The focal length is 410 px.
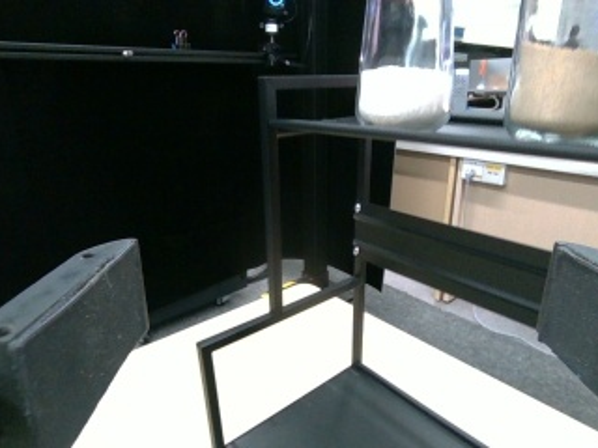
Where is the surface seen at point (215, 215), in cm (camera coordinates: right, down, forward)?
(-33.1, -3.3, 162.5)

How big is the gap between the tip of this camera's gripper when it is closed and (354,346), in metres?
0.38

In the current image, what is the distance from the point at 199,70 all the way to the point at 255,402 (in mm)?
1278

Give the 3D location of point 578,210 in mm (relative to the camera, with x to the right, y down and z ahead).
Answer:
(934, -47, 1341)

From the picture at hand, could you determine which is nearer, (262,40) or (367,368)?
(367,368)

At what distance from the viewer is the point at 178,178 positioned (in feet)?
4.85

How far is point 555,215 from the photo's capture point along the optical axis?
139.4 cm

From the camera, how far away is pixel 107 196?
1328 millimetres

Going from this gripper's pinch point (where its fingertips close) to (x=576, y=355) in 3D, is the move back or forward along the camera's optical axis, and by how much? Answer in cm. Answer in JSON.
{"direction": "back", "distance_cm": 3.1}

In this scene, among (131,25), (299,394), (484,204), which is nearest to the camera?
(299,394)

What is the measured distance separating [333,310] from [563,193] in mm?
1156

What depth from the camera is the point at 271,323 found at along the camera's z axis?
1.169 feet

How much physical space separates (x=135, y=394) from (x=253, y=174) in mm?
1306

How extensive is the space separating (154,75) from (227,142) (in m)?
0.36

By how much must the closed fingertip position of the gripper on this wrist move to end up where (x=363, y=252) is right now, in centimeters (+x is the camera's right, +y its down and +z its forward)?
(5.5, 2.2, 29.4)

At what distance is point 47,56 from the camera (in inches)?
43.81

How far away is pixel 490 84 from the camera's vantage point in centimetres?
534.8

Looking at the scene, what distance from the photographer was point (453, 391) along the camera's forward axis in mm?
444

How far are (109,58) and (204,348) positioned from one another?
118.5 centimetres

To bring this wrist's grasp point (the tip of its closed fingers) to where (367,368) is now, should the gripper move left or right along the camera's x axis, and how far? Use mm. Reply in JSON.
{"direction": "right", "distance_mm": 67}

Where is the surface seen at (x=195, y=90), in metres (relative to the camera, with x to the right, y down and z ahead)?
(-0.367, -0.473, 1.439)

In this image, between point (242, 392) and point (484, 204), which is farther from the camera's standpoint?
point (484, 204)

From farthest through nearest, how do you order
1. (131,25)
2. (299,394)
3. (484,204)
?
(484,204) → (131,25) → (299,394)

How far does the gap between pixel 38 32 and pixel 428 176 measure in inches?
55.89

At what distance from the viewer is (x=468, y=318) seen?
1.62m

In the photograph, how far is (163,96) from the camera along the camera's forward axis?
1.37 meters

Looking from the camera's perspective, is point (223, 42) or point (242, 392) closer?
point (242, 392)
